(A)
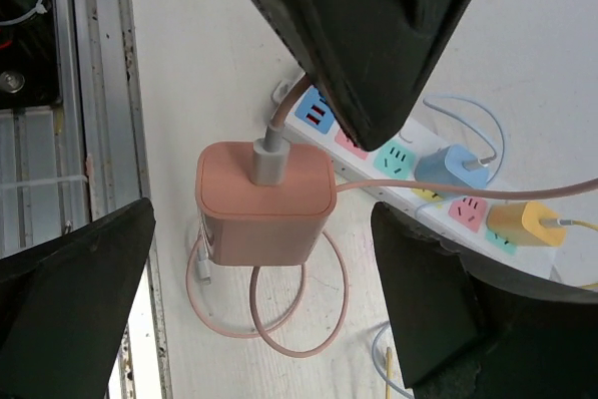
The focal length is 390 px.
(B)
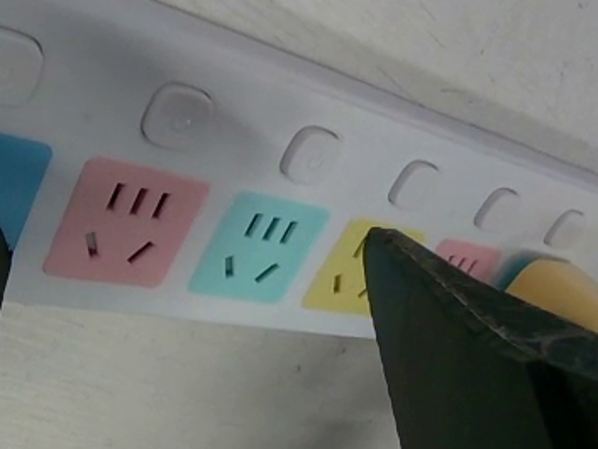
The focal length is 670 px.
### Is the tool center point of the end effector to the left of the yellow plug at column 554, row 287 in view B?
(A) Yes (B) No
A

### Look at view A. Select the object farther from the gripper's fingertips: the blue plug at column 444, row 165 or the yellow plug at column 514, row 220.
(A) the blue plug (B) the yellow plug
B

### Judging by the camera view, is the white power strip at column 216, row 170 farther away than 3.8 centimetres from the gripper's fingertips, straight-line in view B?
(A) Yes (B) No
B

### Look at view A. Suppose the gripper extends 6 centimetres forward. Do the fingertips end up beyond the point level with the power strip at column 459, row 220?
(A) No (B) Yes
A

